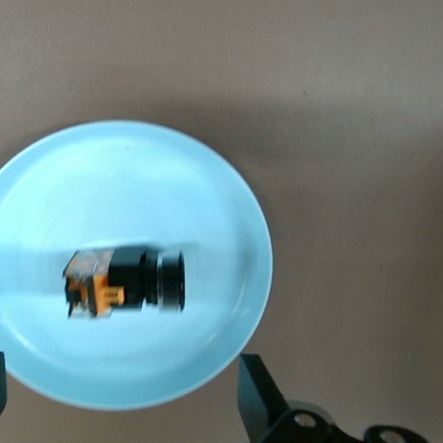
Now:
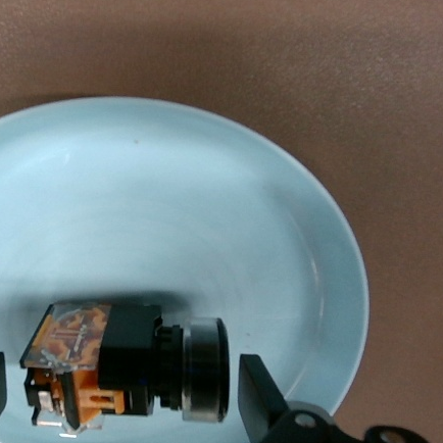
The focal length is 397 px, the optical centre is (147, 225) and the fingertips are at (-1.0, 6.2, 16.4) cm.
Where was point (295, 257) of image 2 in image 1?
[228, 219]
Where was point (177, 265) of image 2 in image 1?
[155, 225]
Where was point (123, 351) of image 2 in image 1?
[123, 267]
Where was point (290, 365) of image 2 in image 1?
[232, 290]
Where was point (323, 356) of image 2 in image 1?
[250, 281]
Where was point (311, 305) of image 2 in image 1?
[241, 250]
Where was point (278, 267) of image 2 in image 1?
[218, 225]
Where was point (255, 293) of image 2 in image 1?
[205, 242]
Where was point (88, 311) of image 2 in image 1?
[100, 251]
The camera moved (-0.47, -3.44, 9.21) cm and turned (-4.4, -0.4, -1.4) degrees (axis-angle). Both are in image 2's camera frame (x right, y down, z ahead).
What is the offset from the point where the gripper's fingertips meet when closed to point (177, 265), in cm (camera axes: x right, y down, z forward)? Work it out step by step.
Same point in image 1: (155, 225)
Lens distortion: small
Without the rotation = (155, 225) rotated by (4.4, 0.4, 1.4) degrees = (158, 195)
Parallax in y = 195 - 265 = -70 px
Pixels from centre = 195 - 225 = -30 px
Depth = (focal length * move down - pixels from centre * move ahead) / parallax = (397 * (-3.44) - (-30) * 9.21) / (-70) = (-1365.68 - (-276.3)) / (-70) = -1089.38 / (-70) = 15.6 cm
Right of the camera = (x - centre x) * depth / focal length = (177 - 147) * 15.6 / 397 = 1.2 cm
Down from the camera = (y - centre y) * depth / focal length = (265 - 225) * 15.6 / 397 = 1.6 cm
From the fingertips = (right, down, depth) - fingertips = (1.2, 1.6, 15.6) - (-1.0, 6.2, 16.4) = (2.2, -4.6, -0.8) cm
Between the fingers? no
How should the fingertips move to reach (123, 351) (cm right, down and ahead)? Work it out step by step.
Same point in image 1: (123, 267)
Lens distortion: small
Without the rotation = (123, 267) rotated by (4.4, 0.4, 1.4) degrees = (125, 236)
Parallax in y = 236 - 351 = -115 px
Pixels from centre = 236 - 225 = 11 px
Depth = (focal length * move down - pixels from centre * move ahead) / parallax = (397 * (-3.44) - 11 * 9.21) / (-115) = (-1365.68 - 101.31) / (-115) = -1466.99 / (-115) = 12.8 cm
Right of the camera = (x - centre x) * depth / focal length = (123 - 147) * 12.8 / 397 = -0.8 cm
Down from the camera = (y - centre y) * depth / focal length = (351 - 225) * 12.8 / 397 = 4.1 cm
From the fingertips = (right, down, depth) - fingertips = (-0.8, 4.1, 12.8) - (-1.0, 6.2, 16.4) = (0.2, -2.1, -3.6) cm
Between the fingers? no
